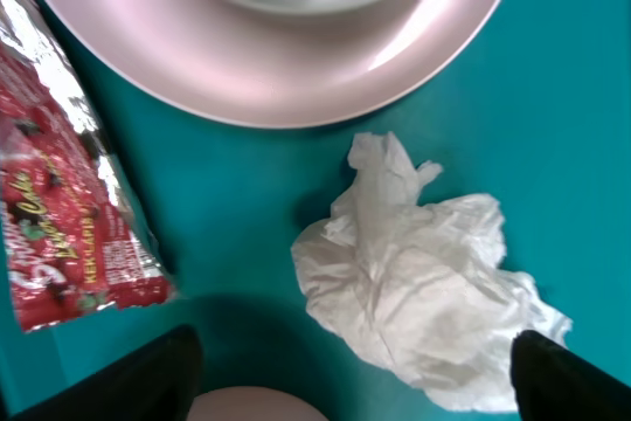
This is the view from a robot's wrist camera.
To line the hand up with the teal tray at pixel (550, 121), how far left or right, and how far up or down?
=> 8.6 cm to the right, 3.5 cm up
If the jaws kept going straight ahead, would they pass within 3.7 cm of the white tissue?
=> yes
Approach-axis distance from fingertips to the white tissue, please.
=> 3.9 cm
The teal tray — how far ahead of the fingertips along the approach axis?
=> 9.8 cm
